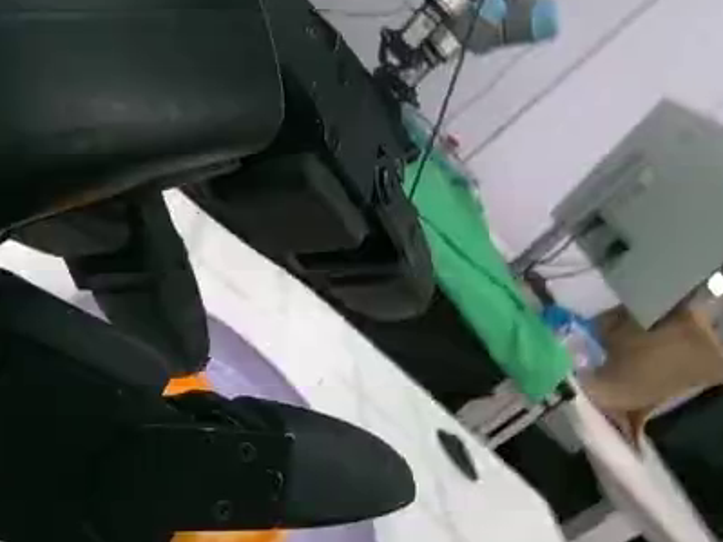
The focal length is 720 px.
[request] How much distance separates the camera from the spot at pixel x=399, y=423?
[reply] about 0.6m
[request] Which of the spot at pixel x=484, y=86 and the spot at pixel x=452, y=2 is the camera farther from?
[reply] the spot at pixel x=484, y=86
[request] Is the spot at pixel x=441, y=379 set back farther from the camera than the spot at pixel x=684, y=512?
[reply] no
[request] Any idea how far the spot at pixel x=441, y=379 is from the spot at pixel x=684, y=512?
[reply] about 0.7m
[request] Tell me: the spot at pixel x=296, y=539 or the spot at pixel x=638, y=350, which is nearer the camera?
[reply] the spot at pixel x=296, y=539
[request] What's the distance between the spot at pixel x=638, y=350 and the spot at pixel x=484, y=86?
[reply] about 1.1m
